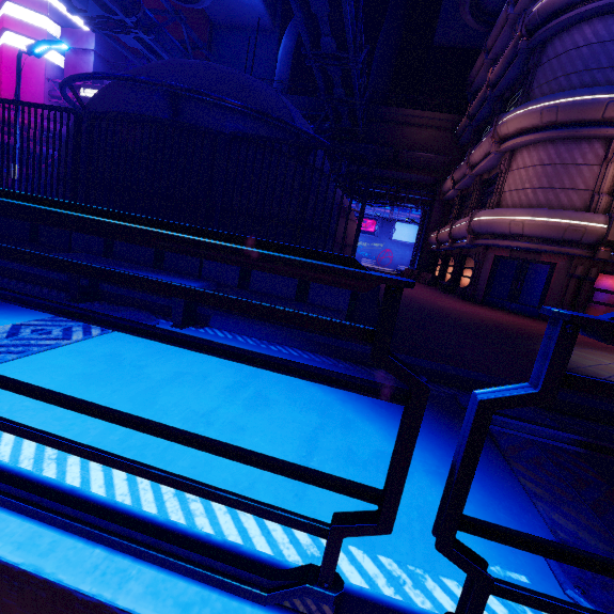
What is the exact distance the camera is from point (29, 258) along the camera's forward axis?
49.6 inches

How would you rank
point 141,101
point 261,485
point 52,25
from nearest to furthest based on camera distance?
point 261,485 → point 141,101 → point 52,25

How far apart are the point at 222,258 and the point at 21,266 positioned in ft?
22.1

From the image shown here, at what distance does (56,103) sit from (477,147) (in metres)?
42.2

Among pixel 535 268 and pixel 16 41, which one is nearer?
pixel 535 268

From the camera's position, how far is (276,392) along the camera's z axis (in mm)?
3288

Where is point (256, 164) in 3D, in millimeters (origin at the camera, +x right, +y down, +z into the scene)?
(-1072, -3032, 7297)

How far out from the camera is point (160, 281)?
1166 millimetres

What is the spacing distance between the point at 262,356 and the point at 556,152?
734 inches

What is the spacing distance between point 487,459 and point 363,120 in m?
29.2

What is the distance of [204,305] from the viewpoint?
5727 mm

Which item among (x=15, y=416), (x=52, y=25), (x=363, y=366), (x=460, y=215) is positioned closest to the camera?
(x=15, y=416)

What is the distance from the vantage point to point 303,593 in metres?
1.19

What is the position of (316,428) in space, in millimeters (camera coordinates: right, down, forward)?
(78, 988, 2775)

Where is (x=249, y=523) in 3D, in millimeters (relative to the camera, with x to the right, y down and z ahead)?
(-294, 1106, 1746)

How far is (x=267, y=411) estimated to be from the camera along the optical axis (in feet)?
9.51

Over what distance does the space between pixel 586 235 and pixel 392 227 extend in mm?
38977

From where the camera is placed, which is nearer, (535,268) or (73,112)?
(73,112)

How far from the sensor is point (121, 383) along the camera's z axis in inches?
114

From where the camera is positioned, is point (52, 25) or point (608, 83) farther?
point (52, 25)

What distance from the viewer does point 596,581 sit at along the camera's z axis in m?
1.76

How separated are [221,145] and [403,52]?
45633 millimetres

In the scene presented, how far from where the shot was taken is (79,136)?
5.98 m
